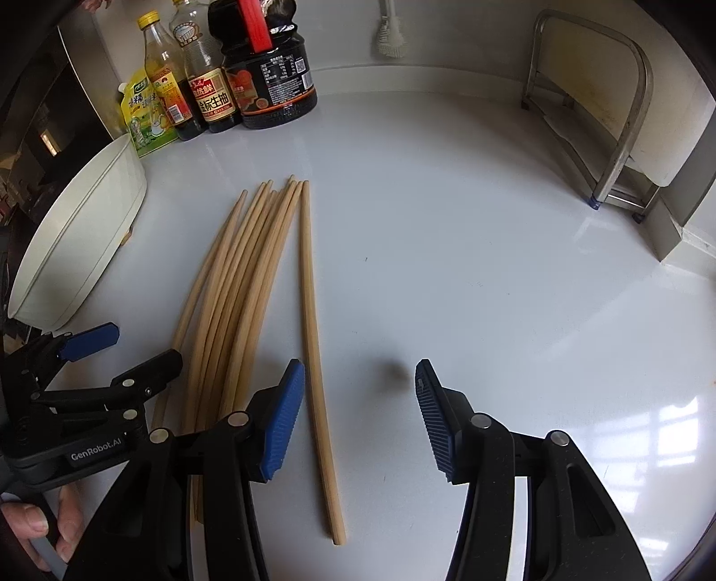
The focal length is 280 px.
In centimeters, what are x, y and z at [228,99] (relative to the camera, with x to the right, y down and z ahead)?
(-17.4, -27.3, 25.8)

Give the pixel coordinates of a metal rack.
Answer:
[595, 112]

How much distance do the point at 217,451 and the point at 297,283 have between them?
4.51 inches

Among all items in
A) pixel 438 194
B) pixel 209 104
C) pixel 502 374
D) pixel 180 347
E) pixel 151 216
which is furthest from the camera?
pixel 209 104

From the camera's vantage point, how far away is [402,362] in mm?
135

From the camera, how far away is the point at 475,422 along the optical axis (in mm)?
76

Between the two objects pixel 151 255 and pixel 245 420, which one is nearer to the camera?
pixel 245 420

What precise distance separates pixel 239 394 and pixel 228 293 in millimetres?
64

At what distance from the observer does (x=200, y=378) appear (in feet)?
0.44

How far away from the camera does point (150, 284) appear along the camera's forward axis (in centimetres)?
18.1

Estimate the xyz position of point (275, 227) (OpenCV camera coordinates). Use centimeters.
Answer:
(-5.6, -5.2, 17.4)

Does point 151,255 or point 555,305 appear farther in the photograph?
point 151,255

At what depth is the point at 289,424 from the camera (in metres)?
0.09

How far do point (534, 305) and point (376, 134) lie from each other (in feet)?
0.69

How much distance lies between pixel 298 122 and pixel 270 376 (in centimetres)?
28.5

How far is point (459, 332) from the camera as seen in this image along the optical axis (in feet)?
0.46

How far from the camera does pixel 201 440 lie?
7.0 cm

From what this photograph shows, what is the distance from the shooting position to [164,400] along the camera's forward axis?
13.5cm
